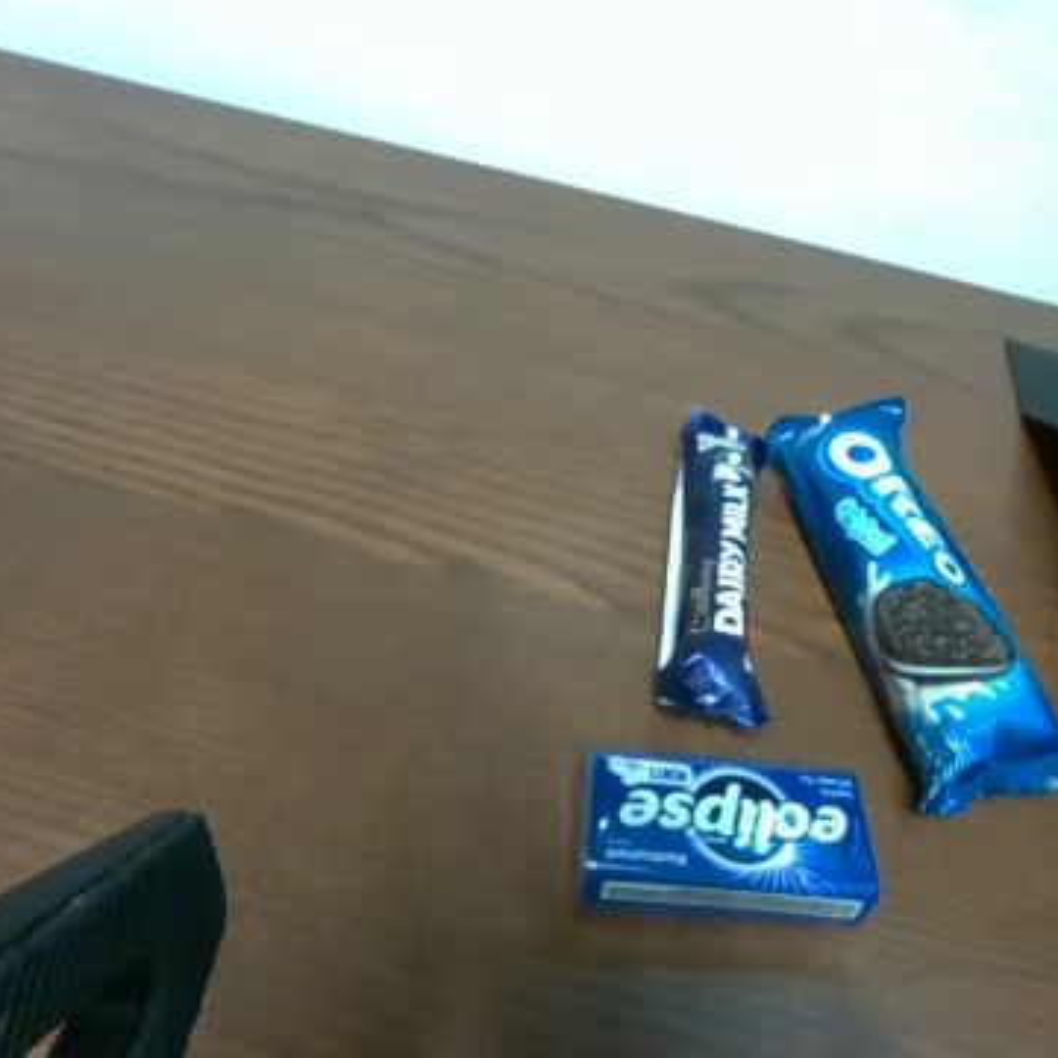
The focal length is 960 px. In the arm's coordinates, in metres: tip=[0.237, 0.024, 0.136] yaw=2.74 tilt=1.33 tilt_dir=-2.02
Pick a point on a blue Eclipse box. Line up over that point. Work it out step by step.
Blue Eclipse box: pixel (730, 839)
Going straight down, the gripper lands: below the picture
Gap right in the picture ≈ 0.045 m
Gap up in the picture ≈ 0.085 m
Picture right, in the arm's axes = (cos(yaw), sin(yaw)) = (cos(2.74), sin(2.74)) = (-0.920, 0.391)
Picture up, in the arm's axes = (-sin(yaw), cos(yaw)) = (-0.391, -0.920)
Move = gap right × picture right + gap up × picture up = 0.045 × (-0.920, 0.391) + 0.085 × (-0.391, -0.920) = (-0.075, -0.061) m
New position = tip + move = (0.237, 0.024) + (-0.075, -0.061) = (0.162, -0.037) m
Distance to move = √((-0.075)² + (-0.061)²) = 0.097 m
Already lined up (within 0.02 m)? 0.097 ≥ 0.02, so no
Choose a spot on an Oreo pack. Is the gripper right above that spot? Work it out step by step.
Oreo pack: pixel (909, 589)
Going straight down, the gripper lands: below the picture
Gap right in the picture ≈ 0.107 m
Gap up in the picture ≈ 0.173 m
Picture right, in the arm's axes = (cos(yaw), sin(yaw)) = (cos(2.74), sin(2.74)) = (-0.920, 0.391)
Picture up, in the arm's axes = (-sin(yaw), cos(yaw)) = (-0.391, -0.920)
Move = gap right × picture right + gap up × picture up = 0.107 × (-0.920, 0.391) + 0.173 × (-0.391, -0.920) = (-0.166, -0.117) m
New position = tip + move = (0.237, 0.024) + (-0.166, -0.117) = (0.071, -0.093) m
Distance to move = √((-0.166)² + (-0.117)²) = 0.203 m
Lined up (within 0.02 m)? 0.203 ≥ 0.02, so no
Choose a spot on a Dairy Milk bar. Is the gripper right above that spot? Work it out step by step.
Dairy Milk bar: pixel (712, 559)
Going straight down, the gripper lands: below the picture
Gap right in the picture ≈ 0.044 m
Gap up in the picture ≈ 0.185 m
Picture right, in the arm's axes = (cos(yaw), sin(yaw)) = (cos(2.74), sin(2.74)) = (-0.920, 0.391)
Picture up, in the arm's axes = (-sin(yaw), cos(yaw)) = (-0.391, -0.920)
Move = gap right × picture right + gap up × picture up = 0.044 × (-0.920, 0.391) + 0.185 × (-0.391, -0.920) = (-0.113, -0.153) m
New position = tip + move = (0.237, 0.024) + (-0.113, -0.153) = (0.124, -0.129) m
Distance to move = √((-0.113)² + (-0.153)²) = 0.190 m
Lined up (within 0.02 m)? 0.190 ≥ 0.02, so no
